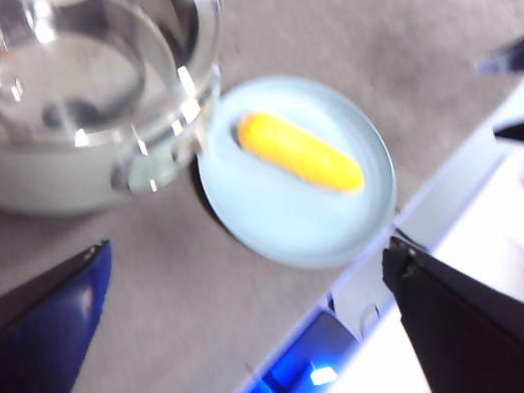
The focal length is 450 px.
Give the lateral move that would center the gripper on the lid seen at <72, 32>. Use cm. Estimate: 16.1 cm to the left.
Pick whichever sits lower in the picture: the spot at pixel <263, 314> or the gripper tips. In the picture, the spot at pixel <263, 314> appears lower than the gripper tips.
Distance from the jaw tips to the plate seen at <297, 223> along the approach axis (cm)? Approx. 26.3 cm.
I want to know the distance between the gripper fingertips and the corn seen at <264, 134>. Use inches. I estimate 11.6 in.
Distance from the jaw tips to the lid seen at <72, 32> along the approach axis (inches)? Estimated 12.5 in.
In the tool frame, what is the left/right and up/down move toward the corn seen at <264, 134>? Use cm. In gripper coordinates, pointing the fingers straight at the corn seen at <264, 134> calls for a shift of 1.5 cm to the right and 5.1 cm down.
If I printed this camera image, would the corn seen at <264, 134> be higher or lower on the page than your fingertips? In the camera image, the corn seen at <264, 134> appears higher than the fingertips.
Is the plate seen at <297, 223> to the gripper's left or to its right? Looks like right.
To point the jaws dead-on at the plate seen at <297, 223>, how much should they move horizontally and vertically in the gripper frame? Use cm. You'd move 4.6 cm to the right and 13.2 cm down.
